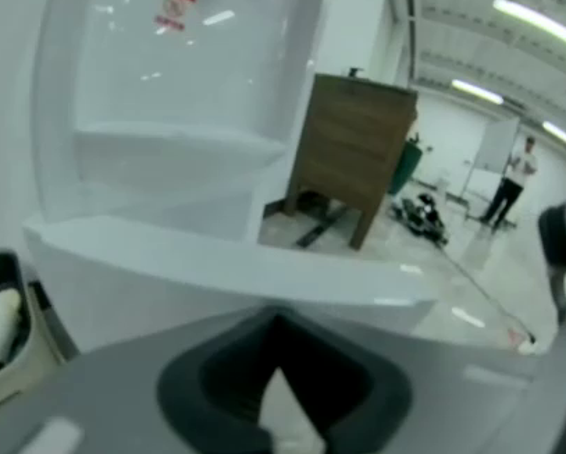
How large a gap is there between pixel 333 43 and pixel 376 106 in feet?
1.40

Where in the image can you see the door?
(231, 266)

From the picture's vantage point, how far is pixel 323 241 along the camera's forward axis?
982mm

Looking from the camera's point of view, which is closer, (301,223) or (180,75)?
(180,75)

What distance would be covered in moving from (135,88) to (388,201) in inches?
86.85

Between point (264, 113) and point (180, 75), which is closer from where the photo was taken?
point (180, 75)

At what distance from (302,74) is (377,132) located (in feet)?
2.21

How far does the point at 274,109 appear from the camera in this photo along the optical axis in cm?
25.3

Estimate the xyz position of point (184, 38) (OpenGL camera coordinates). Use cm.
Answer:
(-8.4, 16.0, -12.7)

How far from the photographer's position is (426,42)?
2393 mm

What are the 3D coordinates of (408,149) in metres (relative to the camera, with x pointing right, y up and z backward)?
(1.324, 0.785, -1.931)

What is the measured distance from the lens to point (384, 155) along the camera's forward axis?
2.586 ft

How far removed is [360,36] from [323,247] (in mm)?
1348

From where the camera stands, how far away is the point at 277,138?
0.897 feet

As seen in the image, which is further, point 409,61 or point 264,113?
point 409,61

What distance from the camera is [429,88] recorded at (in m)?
3.36

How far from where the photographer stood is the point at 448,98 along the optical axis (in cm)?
329.6

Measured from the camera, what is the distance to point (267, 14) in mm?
170
